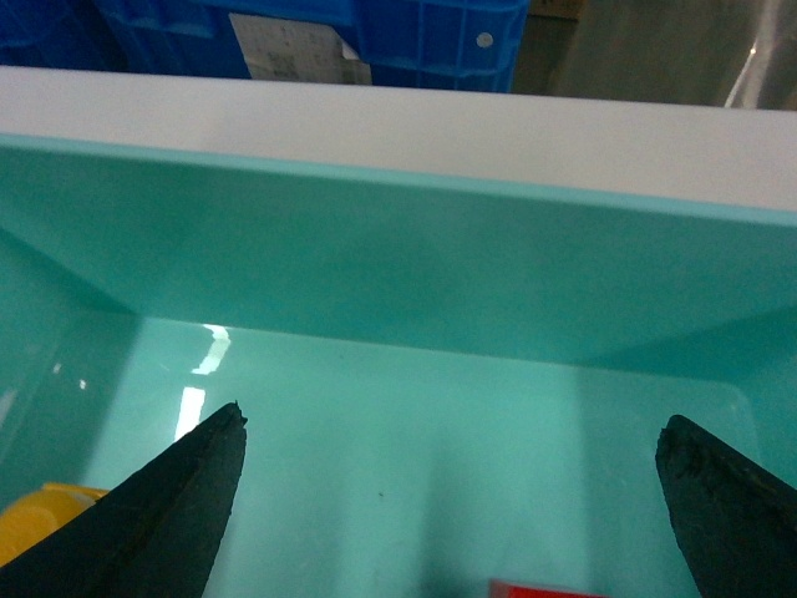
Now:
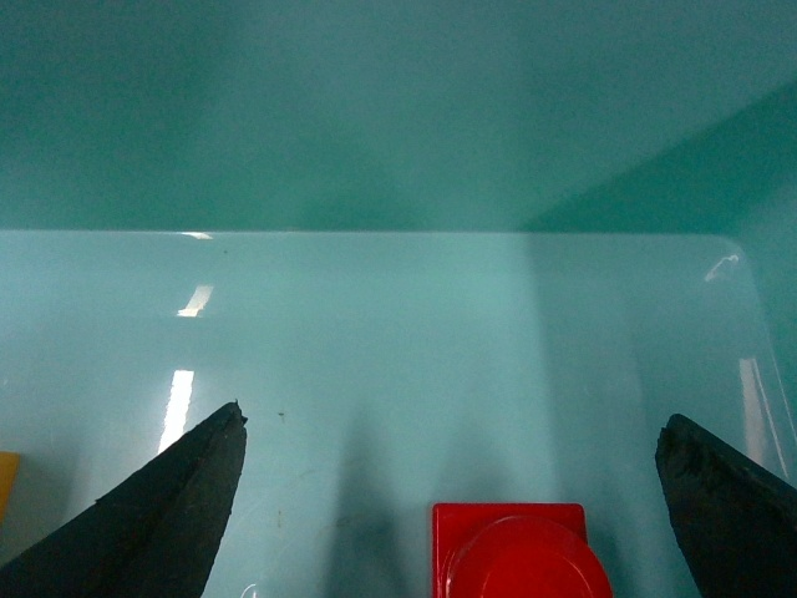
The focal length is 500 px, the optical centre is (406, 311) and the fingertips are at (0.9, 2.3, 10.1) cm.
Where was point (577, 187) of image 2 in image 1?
[620, 344]
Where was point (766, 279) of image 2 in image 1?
[762, 418]
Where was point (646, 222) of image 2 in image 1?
[676, 370]
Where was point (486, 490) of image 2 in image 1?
[534, 574]
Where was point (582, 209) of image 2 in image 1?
[624, 357]
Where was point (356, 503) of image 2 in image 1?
[434, 573]
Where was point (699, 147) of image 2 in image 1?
[717, 333]
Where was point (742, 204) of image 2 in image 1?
[748, 366]
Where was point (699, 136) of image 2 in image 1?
[717, 327]
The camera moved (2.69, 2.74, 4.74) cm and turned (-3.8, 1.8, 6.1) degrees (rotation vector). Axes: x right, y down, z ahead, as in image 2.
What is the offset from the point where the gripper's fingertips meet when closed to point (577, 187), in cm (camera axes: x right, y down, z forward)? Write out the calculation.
Same point in image 1: (620, 344)
Lens distortion: small
With the camera's turn undone = (620, 344) rotated by (3.8, -1.8, -6.1) degrees = (602, 289)
Disparity in y = 289 - 187 = 102 px
Pixels from centre = 289 - 311 = -22 px
Depth = (focal length * move down - pixels from centre * move ahead) / disparity = (500 * 2.74 - (-22) * 4.74) / 102 = (1370 - (-104.28)) / 102 = 1474.28 / 102 = 14.5 cm
Right of the camera = (x - centre x) * depth / focal length = (577 - 406) * 14.5 / 500 = 5.0 cm
Down from the camera = (y - centre y) * depth / focal length = (187 - 311) * 14.5 / 500 = -3.6 cm
From the fingertips = (right, down, depth) - fingertips = (5.0, -3.6, 14.5) - (0.9, 2.3, 10.1) = (4.1, -5.9, 4.4) cm
Would closing now pinch that exact spot? no
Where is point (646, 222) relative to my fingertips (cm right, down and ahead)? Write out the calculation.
Same point in image 1: (676, 370)
Lens distortion: small
With the camera's turn undone = (676, 370) rotated by (3.8, -1.8, -6.1) degrees = (658, 308)
Disparity in y = 308 - 222 = 86 px
Pixels from centre = 308 - 311 = -3 px
Depth = (focal length * move down - pixels from centre * move ahead) / disparity = (500 * 2.74 - (-3) * 4.74) / 86 = (1370 - (-14.22)) / 86 = 1384.22 / 86 = 16.1 cm
Right of the camera = (x - centre x) * depth / focal length = (646 - 406) * 16.1 / 500 = 7.7 cm
Down from the camera = (y - centre y) * depth / focal length = (222 - 311) * 16.1 / 500 = -2.9 cm
From the fingertips = (right, down, depth) - fingertips = (7.7, -2.9, 16.1) - (0.9, 2.3, 10.1) = (6.8, -5.2, 6.0) cm
Would closing now pinch that exact spot? no
